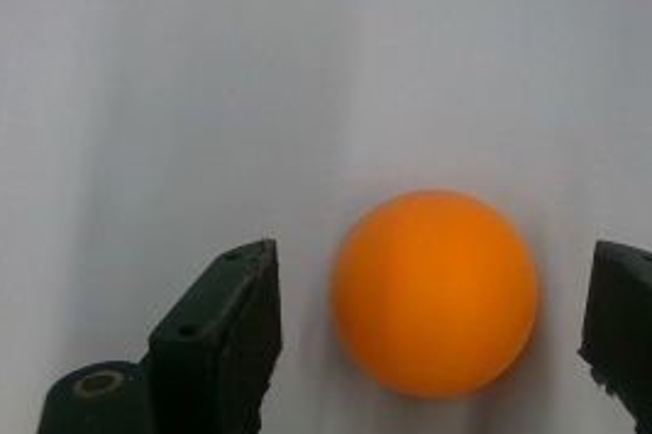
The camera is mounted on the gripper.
In reality, the orange ball is 3.8cm wide.
